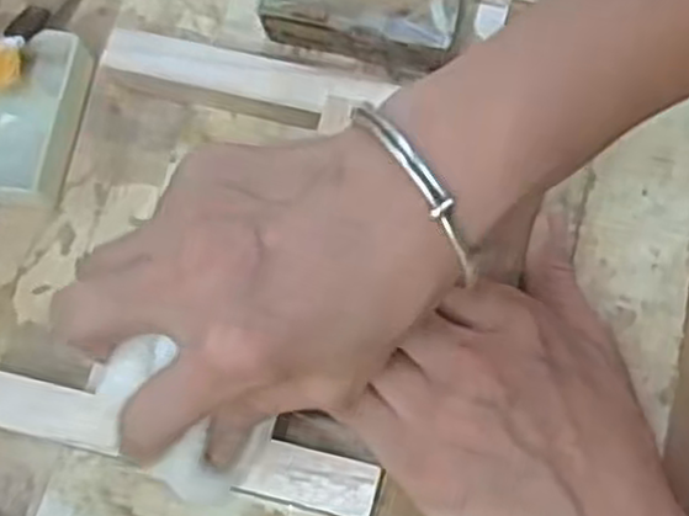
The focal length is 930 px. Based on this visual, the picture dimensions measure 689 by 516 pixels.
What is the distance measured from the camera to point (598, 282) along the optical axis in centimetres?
34.4

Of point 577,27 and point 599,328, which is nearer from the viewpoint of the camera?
point 577,27

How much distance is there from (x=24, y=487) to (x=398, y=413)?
148mm

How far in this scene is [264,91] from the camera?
1.199 ft

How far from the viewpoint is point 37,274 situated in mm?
373

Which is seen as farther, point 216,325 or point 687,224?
point 687,224

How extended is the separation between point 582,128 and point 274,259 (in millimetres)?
95

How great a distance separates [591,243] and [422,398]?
10.4 cm

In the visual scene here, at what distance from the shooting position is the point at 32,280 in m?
0.37

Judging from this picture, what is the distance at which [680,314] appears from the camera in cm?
33.6

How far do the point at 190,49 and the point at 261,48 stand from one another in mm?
33

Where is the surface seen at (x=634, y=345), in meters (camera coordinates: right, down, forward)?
(0.107, 0.032, 0.334)

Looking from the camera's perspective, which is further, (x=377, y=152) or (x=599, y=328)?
(x=599, y=328)

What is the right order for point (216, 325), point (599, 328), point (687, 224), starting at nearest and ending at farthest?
point (216, 325), point (599, 328), point (687, 224)

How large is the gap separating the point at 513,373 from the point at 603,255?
8.5 centimetres

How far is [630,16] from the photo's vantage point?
0.851 feet

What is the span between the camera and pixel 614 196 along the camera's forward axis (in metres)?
0.35

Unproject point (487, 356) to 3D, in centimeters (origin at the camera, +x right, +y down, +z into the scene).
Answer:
(4.5, 3.1, 28.9)

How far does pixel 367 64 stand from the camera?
1.247ft

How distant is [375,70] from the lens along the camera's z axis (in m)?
0.38

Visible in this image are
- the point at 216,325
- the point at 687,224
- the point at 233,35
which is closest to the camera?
the point at 216,325

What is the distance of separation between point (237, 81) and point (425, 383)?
14.8cm

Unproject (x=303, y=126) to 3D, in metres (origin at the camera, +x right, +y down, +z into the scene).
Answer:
(-0.016, -0.052, 0.371)
